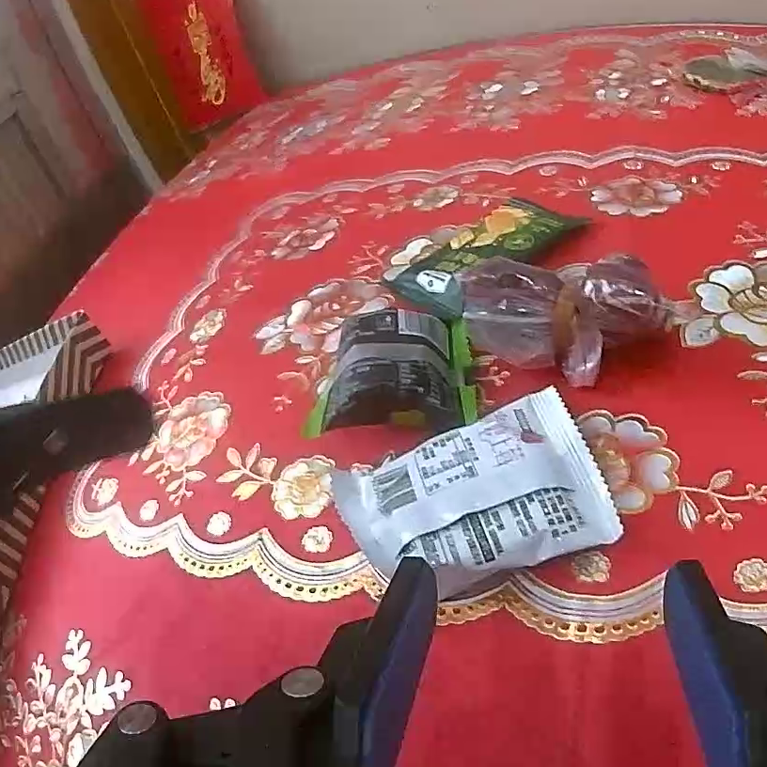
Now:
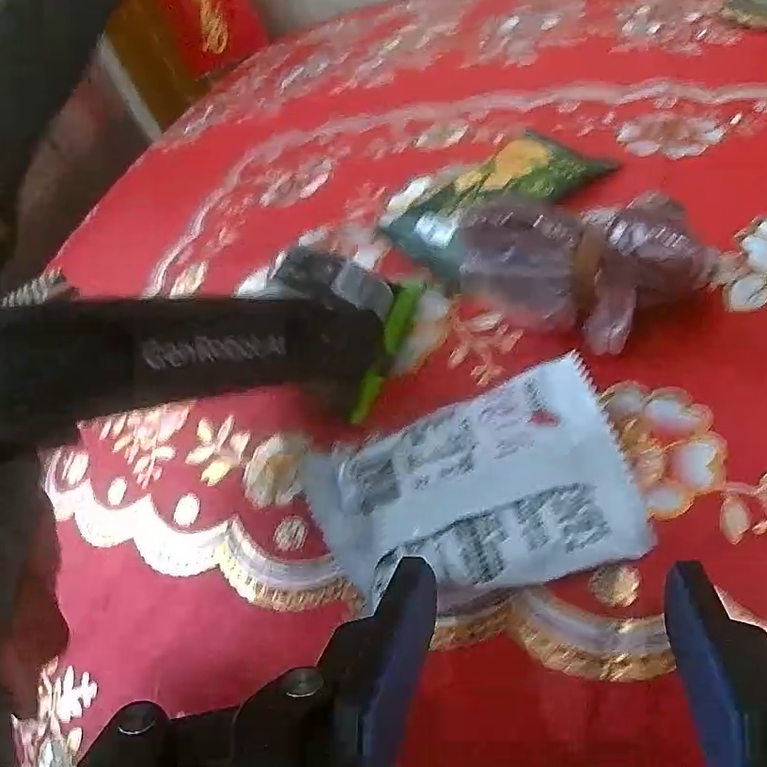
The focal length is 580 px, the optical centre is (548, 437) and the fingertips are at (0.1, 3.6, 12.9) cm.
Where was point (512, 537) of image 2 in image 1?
[509, 528]
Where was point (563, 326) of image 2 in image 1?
[545, 364]
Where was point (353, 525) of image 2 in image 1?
[377, 526]
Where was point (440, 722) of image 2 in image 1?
[448, 685]
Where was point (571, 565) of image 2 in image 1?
[556, 550]
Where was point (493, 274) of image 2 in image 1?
[487, 322]
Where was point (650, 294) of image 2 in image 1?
[616, 336]
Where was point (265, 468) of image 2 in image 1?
[292, 486]
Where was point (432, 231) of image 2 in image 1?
[431, 285]
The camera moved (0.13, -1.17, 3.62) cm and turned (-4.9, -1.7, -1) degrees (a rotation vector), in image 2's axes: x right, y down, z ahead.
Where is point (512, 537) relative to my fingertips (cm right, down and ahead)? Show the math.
In image 1: (509, 528)
Lens distortion: small
Corrected for the turn = (509, 528) rotated by (4.9, 1.7, 1) degrees = (525, 477)
Shift in y = 477 − 537 = -60 px
Pixels from centre = 477 − 437 = 40 px
Depth = (focal length × move down − pixels from centre × move ahead) / shift = (580 × (-1.17) − 40 × 3.62) / (-60) = (-678.6 − 144.8) / (-60) = -823.4 / (-60) = 13.7 cm
Right of the camera = (x − centre x) × depth / focal length = (512 − 548) × 13.7 / 580 = -0.9 cm
Down from the camera = (y − centre y) × depth / focal length = (537 − 437) × 13.7 / 580 = 2.4 cm
From the fingertips = (right, down, depth) − fingertips = (-0.9, 2.4, 13.7) − (0.1, 3.6, 12.9) = (-1.0, -1.2, 0.8) cm
Between the fingers? maybe
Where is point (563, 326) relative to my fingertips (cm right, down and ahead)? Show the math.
In image 1: (545, 364)
Lens distortion: small
Corrected for the turn = (545, 364) rotated by (4.9, 1.7, 1) degrees = (564, 313)
Shift in y = 313 − 326 = -13 px
Pixels from centre = 313 − 437 = -124 px
Depth = (focal length × move down − pixels from centre × move ahead) / shift = (580 × (-1.17) − (-124) × 3.62) / (-13) = (-678.6 − (-448.88)) / (-13) = -229.72 / (-13) = 17.7 cm
Right of the camera = (x − centre x) × depth / focal length = (563 − 548) × 17.7 / 580 = 0.5 cm
Down from the camera = (y − centre y) × depth / focal length = (326 − 437) × 17.7 / 580 = -3.4 cm
From the fingertips = (right, down, depth) − fingertips = (0.5, -3.4, 17.7) − (0.1, 3.6, 12.9) = (0.4, -7.0, 4.8) cm
Between the fingers? no
